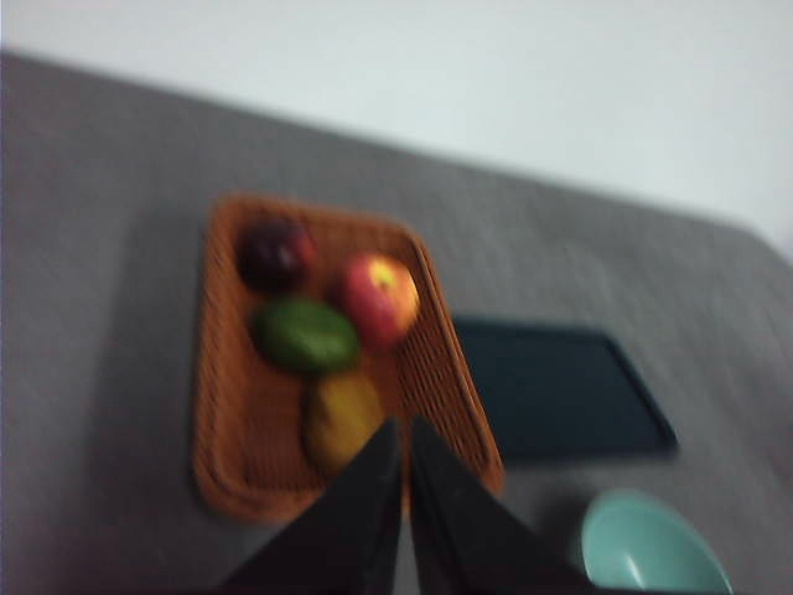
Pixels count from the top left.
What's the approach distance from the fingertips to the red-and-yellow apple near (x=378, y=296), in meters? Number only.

0.308

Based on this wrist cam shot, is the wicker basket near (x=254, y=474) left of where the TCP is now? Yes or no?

yes

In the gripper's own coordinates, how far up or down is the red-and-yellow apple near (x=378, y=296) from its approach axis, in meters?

0.082 down

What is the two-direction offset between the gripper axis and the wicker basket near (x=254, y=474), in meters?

0.100 left, then 0.166 down

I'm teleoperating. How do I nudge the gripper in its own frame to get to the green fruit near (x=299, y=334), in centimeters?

7.8 left, then 9.6 down, then 26.7 forward

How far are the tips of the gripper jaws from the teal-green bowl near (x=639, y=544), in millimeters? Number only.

394

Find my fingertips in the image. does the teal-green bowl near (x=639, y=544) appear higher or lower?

lower

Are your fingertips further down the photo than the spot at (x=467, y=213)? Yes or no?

yes

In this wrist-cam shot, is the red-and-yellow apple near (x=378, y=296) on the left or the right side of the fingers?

left

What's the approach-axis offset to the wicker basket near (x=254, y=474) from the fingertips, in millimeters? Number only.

201

